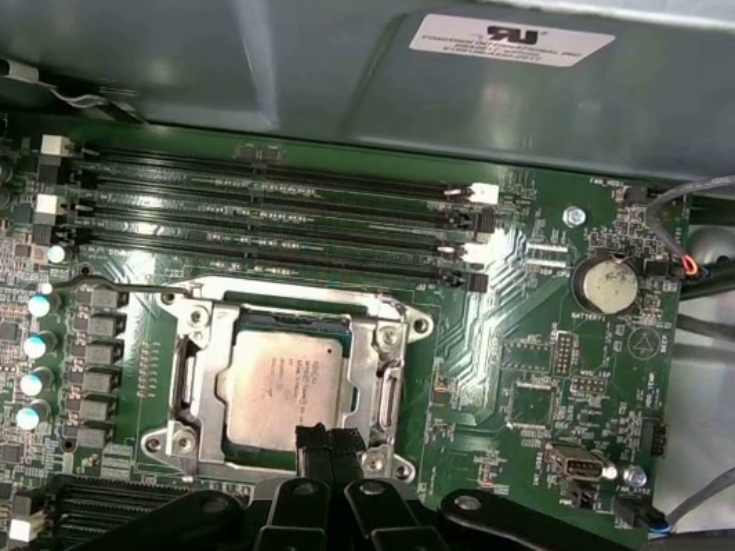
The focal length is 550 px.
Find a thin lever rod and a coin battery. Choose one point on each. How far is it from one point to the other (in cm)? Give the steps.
Thin lever rod: pixel (148, 287), depth ≈ 19.0 cm
Coin battery: pixel (609, 282), depth ≈ 19.7 cm
Offset across the image ≈ 16.6 cm
Depth offset = 19.7 - 19.0 = 0.7 cm
Total distance = √(offset across the image² + depth offset²) = √(16.6² + 0.7²) = 16.6 cm
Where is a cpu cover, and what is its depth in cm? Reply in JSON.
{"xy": [199, 379], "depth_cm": 19.6}
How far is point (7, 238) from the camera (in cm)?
20.3
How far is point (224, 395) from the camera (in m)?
0.20
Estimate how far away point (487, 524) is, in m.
0.10
